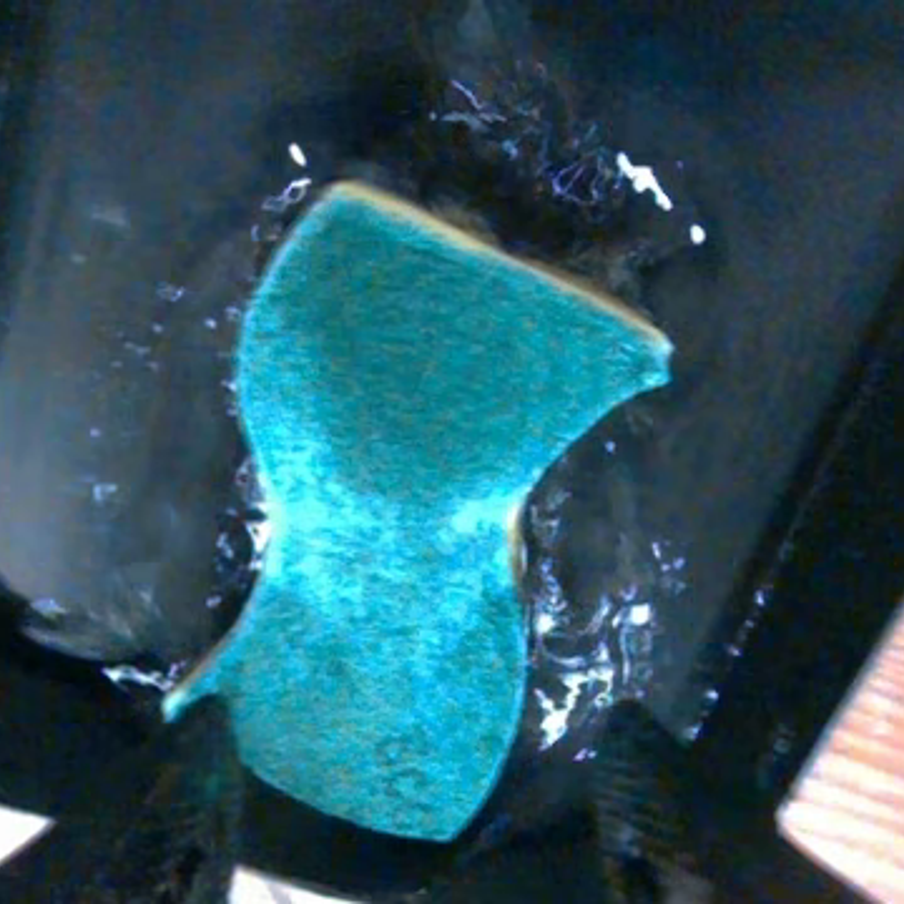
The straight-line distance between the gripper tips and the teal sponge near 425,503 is 2.1 inches.
